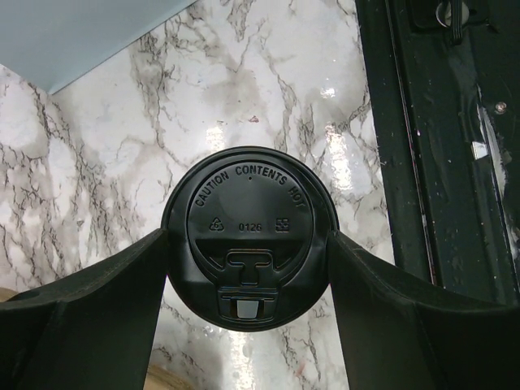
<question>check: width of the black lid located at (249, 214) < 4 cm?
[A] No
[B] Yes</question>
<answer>[A]</answer>
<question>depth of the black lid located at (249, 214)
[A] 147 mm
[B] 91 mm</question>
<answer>[A]</answer>
